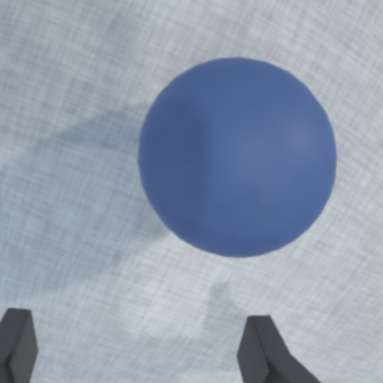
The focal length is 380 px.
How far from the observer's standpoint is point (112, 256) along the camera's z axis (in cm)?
17.7

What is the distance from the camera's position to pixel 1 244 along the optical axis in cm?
16.7

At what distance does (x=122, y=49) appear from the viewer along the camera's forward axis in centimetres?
14.1

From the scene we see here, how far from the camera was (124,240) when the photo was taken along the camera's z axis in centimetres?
17.4

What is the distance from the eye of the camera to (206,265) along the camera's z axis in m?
0.184

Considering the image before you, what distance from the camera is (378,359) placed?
23.4 cm

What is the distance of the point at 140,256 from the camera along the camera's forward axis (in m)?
0.178

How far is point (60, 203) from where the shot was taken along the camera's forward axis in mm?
163
